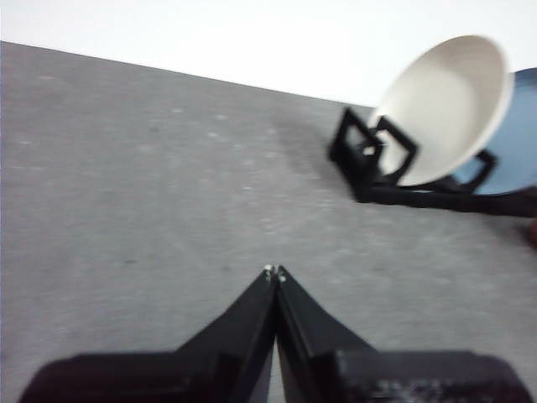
The yellow plate at 445,109 is positioned to the gripper's right.
Measured in the wrist cam image, the yellow plate at 445,109's vertical distance from the end effector's aim line is 1.1 centimetres up.
